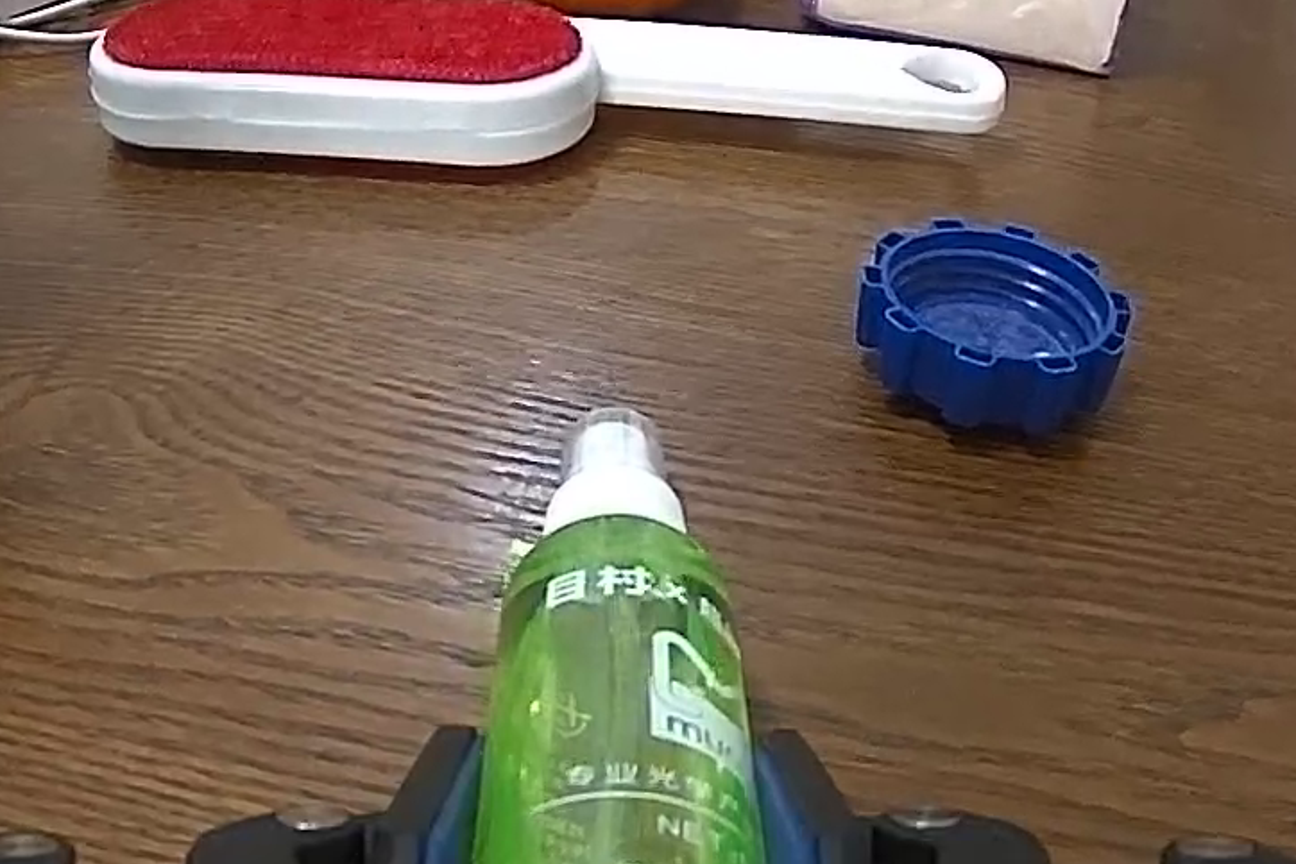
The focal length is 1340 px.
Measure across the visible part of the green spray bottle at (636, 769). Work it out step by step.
True size ≈ 2.7 cm
Edges: (482, 769), (750, 769)
Size in the image = 750 − 482 = 268 px
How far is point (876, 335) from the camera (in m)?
0.26
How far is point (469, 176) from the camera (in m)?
0.32
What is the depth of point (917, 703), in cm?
20.1
